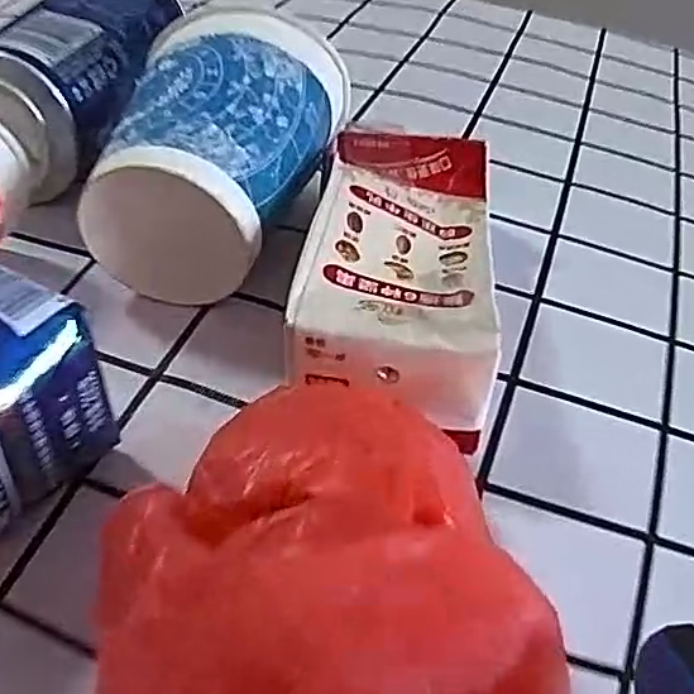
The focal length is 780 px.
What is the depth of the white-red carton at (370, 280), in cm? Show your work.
Physical size: about 5.0 cm
Edge pixels: (297, 267), (494, 302)
Size in pixels = sqrt((494 - 297)^2 + (302 - 267)^2) = 200 px
Depth = focal length * physical size / size in pixels = 780 * 5.0 / 200 = 19.5 cm
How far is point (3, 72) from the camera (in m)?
0.227
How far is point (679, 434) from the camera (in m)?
0.202
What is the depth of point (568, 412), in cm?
20.6
